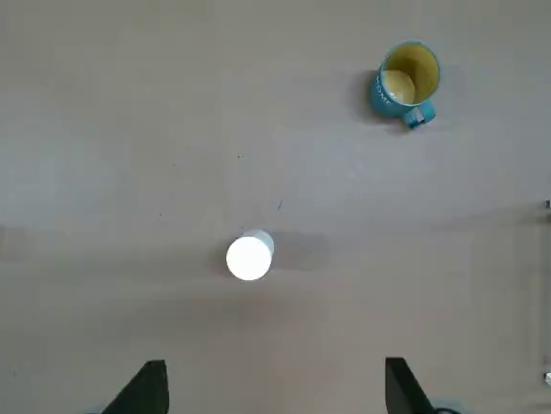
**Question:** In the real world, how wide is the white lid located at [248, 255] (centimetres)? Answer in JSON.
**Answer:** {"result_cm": 5.8}

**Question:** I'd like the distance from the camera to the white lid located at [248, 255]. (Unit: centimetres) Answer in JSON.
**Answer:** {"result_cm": 47.8}

